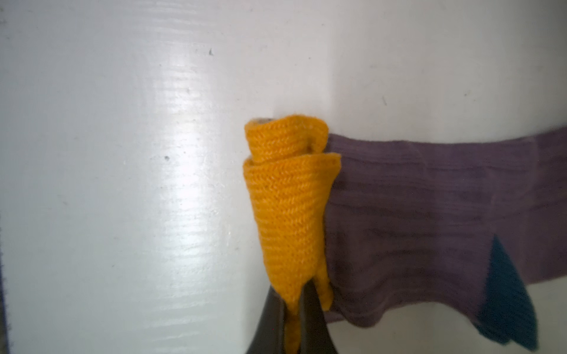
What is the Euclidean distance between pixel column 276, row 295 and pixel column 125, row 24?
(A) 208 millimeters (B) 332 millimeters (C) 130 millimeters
C

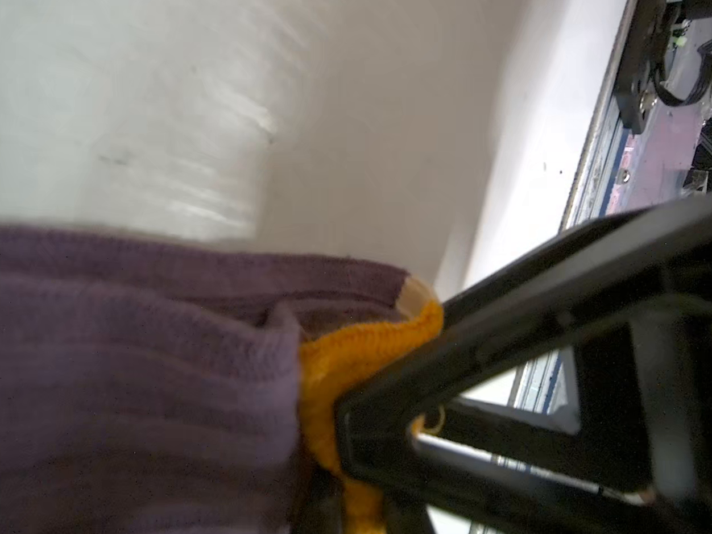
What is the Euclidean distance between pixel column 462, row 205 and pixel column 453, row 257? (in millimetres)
18 millimeters

